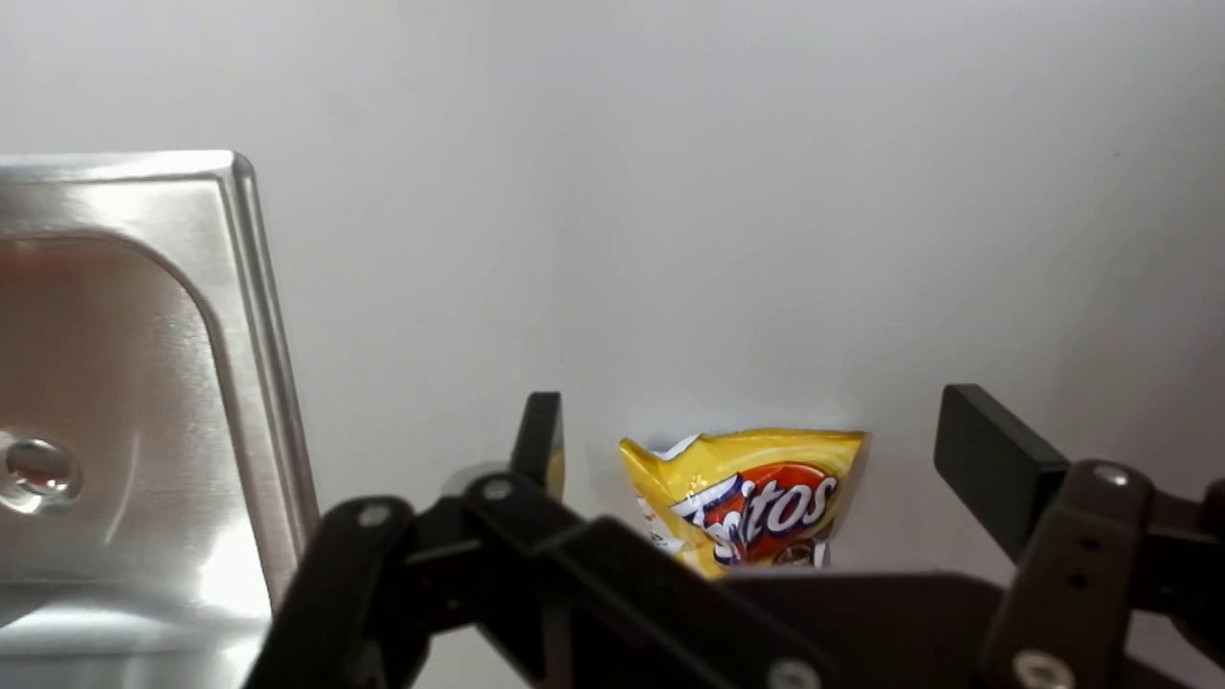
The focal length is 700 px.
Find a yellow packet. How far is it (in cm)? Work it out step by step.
Location: (742, 491)
Opposite edges: (643, 509), (842, 495)
Size in the image = sqrt((842 - 643)^2 + (509 - 495)^2) = 199 px
True size ≈ 9.8 cm
Distance = focal length * true size / size in the image = 700 * 9.8 / 199 = 34.5 cm
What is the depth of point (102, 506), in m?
0.377
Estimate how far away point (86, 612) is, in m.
0.403
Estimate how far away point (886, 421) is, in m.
0.355
